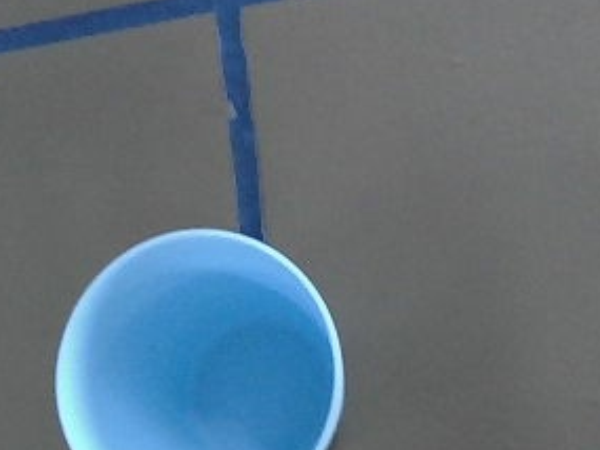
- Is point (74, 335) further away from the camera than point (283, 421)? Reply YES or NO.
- NO
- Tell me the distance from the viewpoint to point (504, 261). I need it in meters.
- 0.328 m
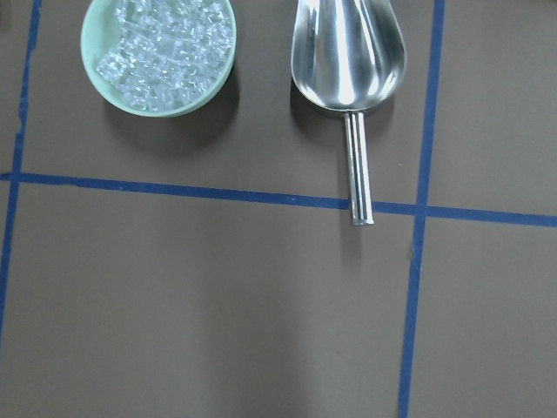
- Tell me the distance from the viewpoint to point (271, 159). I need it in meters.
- 0.384 m
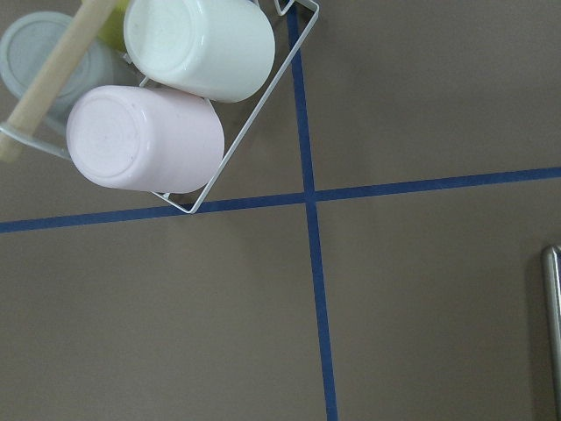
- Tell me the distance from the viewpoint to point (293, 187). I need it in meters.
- 0.381 m
